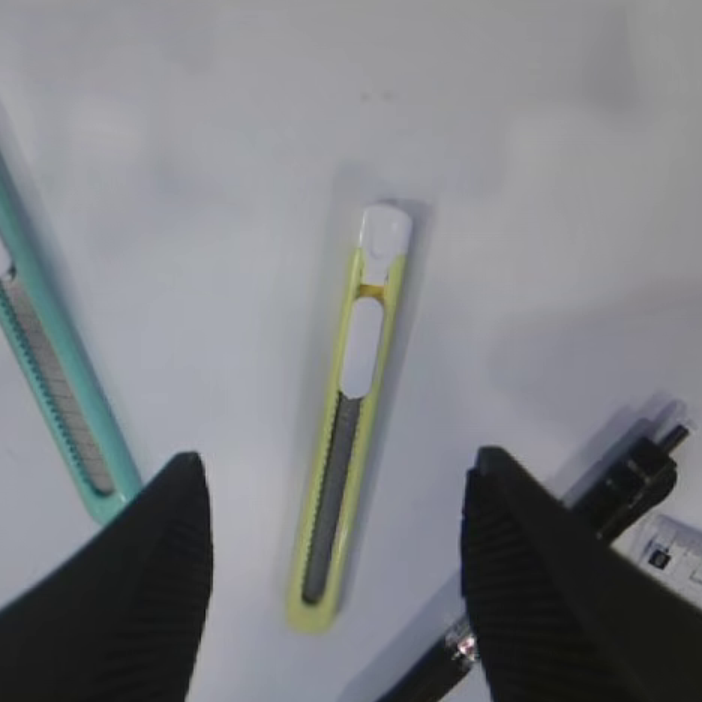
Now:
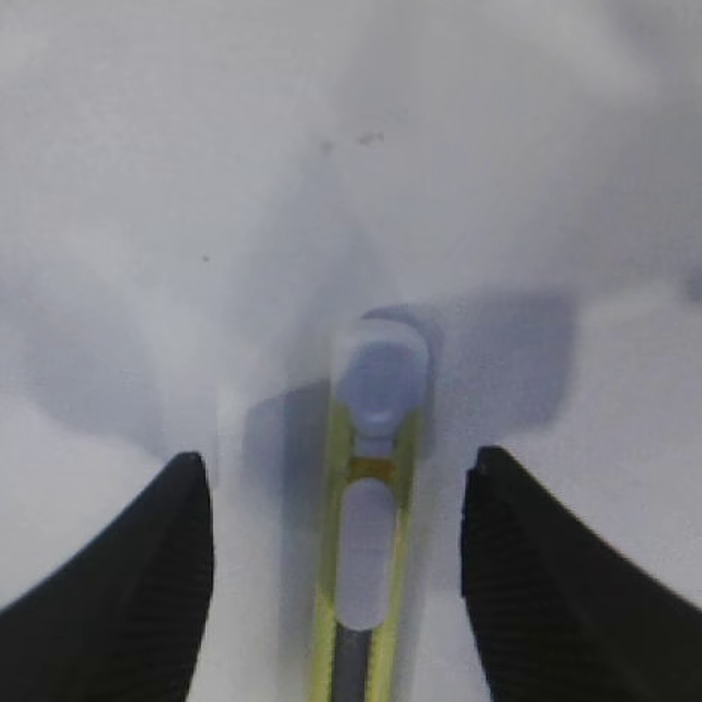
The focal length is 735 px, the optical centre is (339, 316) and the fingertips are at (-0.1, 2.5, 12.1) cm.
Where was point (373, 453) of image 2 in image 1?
[373, 282]
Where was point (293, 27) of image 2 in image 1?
out of view
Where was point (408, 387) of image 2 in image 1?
[398, 243]
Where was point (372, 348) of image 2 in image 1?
[378, 215]
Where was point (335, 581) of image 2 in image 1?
[341, 363]
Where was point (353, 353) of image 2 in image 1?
[366, 217]
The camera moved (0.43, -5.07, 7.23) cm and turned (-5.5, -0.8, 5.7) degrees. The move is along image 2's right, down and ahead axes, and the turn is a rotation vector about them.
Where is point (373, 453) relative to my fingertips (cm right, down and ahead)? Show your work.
Same point in image 1: (373, 282)
Lens distortion: small
Corrected for the turn = (373, 282) rotated by (5.5, 0.8, -5.7) degrees = (377, 207)
Disparity in y = 207 − 453 = -246 px
Pixels from centre = 207 − 316 = -109 px
Depth = (focal length × move down − pixels from centre × move ahead) / disparity = (735 × (-5.07) − (-109) × 7.23) / (-246) = (-3726.45 − (-788.07)) / (-246) = -2938.38 / (-246) = 11.9 cm
Right of the camera = (x − centre x) × depth / focal length = (373 − 339) × 11.9 / 735 = 0.6 cm
Down from the camera = (y − centre y) × depth / focal length = (453 − 316) × 11.9 / 735 = 2.2 cm
Offset = (right, down, depth) − fingertips = (0.6, 2.2, 11.9) − (-0.1, 2.5, 12.1) = (0.7, -0.3, -0.2) cm
If I closed now, would that point be between the fingertips? yes
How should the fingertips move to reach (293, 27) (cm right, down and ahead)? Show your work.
Same point in image 1: out of view, so can't triangulate
Depth ≈ 11.1 cm
Right of the camera = (x − centre x) × depth / focal length = (293 − 339) × 11.1 / 735 = -0.7 cm
Down from the camera = (y − centre y) × depth / focal length = (27 − 316) × 11.1 / 735 = -4.4 cm
Offset = (right, down, depth) − fingertips = (-0.7, -4.4, 11.1) − (-0.1, 2.5, 12.1) = (-0.6, -6.9, -1.0) cm
If I closed now, would that point be between the fingertips? no
